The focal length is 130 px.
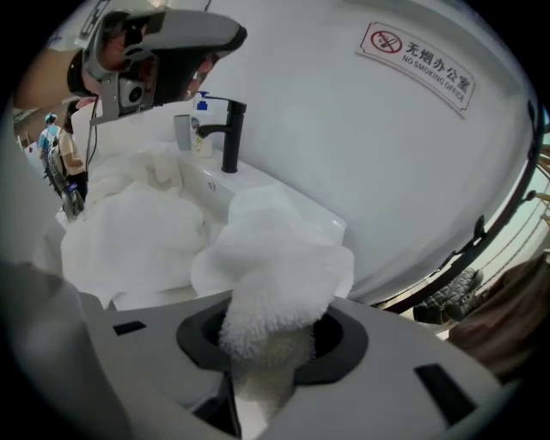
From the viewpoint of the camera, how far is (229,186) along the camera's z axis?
0.985 feet

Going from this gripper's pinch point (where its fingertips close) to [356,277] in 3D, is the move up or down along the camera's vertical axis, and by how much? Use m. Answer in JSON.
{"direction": "down", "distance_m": 0.119}

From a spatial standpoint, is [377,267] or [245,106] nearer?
[245,106]

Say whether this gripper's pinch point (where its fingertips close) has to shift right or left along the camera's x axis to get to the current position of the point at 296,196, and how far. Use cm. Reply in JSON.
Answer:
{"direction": "right", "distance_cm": 6.0}

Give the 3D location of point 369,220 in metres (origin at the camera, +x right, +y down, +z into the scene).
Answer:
(0.232, -0.008, 0.274)

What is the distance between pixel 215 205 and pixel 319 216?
0.278m

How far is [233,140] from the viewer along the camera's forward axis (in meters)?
0.277

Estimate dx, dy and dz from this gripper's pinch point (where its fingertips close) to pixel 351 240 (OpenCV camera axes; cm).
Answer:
(21.7, -0.8, 21.5)

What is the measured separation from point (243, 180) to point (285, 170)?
0.120m

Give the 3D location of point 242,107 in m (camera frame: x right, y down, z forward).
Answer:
(-0.072, -0.262, 0.230)

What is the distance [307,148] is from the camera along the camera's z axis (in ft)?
0.944

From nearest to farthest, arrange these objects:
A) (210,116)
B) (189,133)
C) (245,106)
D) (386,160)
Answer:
(386,160)
(245,106)
(210,116)
(189,133)

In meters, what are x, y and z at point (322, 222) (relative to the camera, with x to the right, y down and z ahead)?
(0.107, -0.003, 0.279)

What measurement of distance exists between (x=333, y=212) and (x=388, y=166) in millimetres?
169

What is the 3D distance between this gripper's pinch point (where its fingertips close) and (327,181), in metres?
0.283

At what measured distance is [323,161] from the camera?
0.282 meters

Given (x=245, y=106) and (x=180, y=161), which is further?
(x=180, y=161)

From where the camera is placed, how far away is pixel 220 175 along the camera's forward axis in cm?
31.8

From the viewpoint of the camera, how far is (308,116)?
0.814 ft

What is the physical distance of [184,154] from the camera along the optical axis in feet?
1.171

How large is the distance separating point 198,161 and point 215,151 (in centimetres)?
8.5

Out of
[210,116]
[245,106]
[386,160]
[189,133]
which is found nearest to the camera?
[386,160]

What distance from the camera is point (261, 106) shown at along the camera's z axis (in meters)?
0.290

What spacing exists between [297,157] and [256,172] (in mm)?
123

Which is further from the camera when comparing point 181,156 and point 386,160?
point 181,156

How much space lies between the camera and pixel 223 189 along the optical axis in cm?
31.1

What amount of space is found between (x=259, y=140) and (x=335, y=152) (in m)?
0.223
